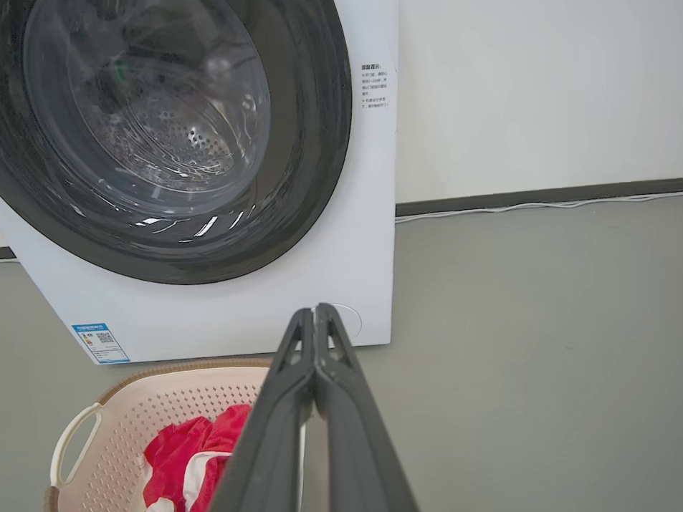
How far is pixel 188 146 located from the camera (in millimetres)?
482

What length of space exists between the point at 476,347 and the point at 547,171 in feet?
1.96

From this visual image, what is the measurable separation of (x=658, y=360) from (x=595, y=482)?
0.886 feet

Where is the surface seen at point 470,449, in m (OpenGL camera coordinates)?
(0.192, -0.290, -0.546)

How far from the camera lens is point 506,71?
0.84 m

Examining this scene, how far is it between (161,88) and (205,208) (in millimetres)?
166

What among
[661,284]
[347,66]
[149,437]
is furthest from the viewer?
[661,284]

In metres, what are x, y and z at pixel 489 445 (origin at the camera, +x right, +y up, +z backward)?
(0.221, -0.284, -0.548)

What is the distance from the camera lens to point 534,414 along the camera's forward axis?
1.901ft

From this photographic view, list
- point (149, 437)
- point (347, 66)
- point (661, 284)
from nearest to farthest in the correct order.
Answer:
1. point (347, 66)
2. point (149, 437)
3. point (661, 284)

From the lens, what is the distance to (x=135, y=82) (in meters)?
0.43

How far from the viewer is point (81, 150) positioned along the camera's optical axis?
457mm

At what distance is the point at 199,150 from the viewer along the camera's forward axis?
0.48m

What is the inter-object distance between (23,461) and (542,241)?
1.18 m

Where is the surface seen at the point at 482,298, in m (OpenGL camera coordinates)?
(0.296, -0.092, -0.780)

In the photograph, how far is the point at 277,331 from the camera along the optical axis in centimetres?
66.5

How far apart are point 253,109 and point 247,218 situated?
146 millimetres

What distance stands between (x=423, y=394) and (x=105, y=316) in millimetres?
582

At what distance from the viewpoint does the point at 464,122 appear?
90.4 cm

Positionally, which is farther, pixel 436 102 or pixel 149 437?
pixel 436 102

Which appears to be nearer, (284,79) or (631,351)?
(284,79)

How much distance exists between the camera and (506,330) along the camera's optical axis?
0.71 meters

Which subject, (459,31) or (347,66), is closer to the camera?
(347,66)
